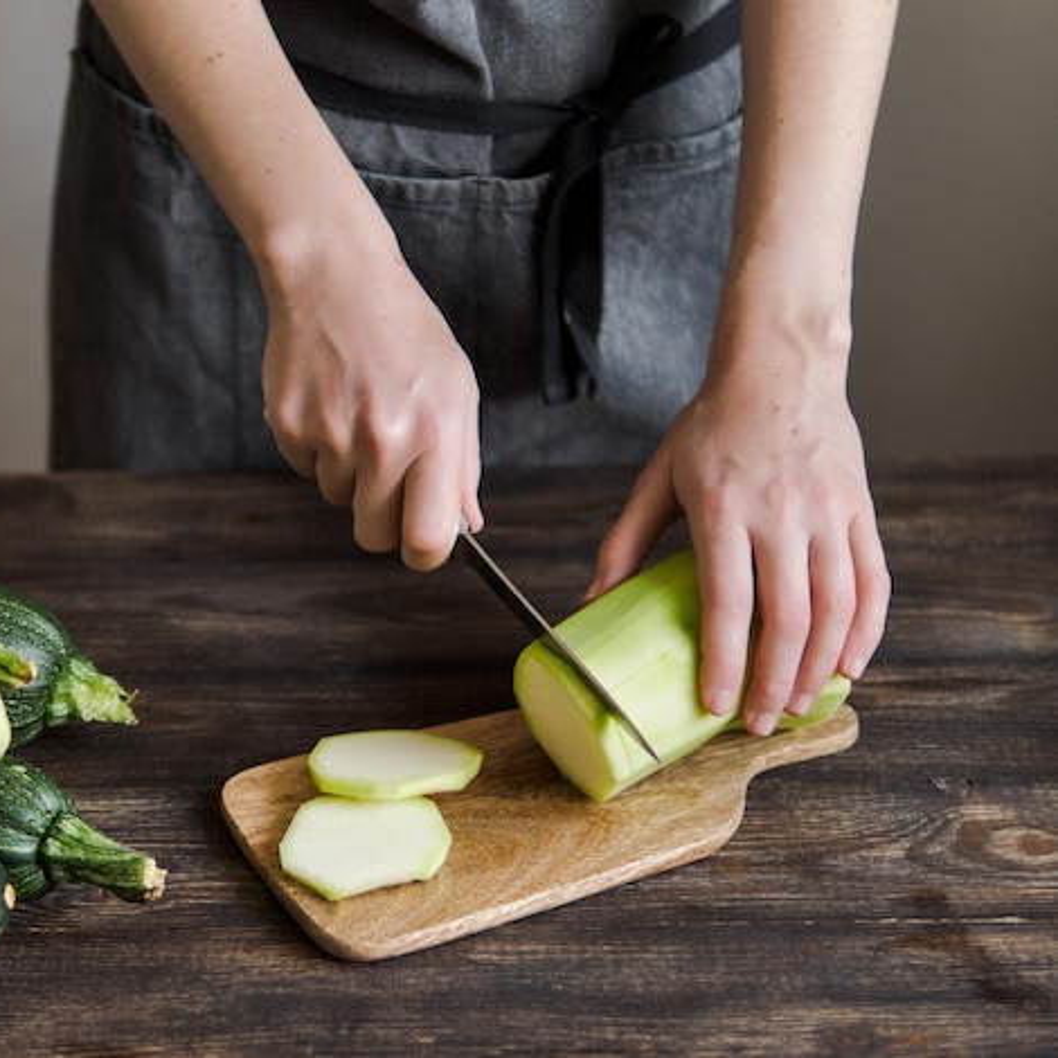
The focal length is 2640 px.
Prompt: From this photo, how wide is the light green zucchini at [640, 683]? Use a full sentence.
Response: To fit around the light green zucchini at [640, 683], the fingers should spread 0.3 ft.

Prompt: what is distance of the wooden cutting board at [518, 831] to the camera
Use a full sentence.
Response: The wooden cutting board at [518, 831] sits 4.0 ft from the camera.

